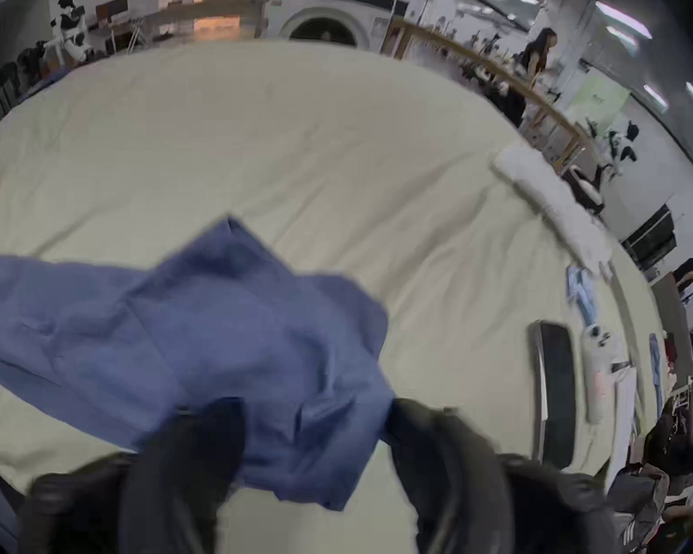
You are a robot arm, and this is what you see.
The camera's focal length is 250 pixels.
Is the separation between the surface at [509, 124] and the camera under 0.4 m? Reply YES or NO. NO
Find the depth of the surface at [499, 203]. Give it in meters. 0.311 m
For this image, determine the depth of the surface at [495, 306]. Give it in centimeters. 22.1 cm
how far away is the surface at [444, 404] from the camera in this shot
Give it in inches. 6.5 in
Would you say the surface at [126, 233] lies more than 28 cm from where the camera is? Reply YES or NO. NO
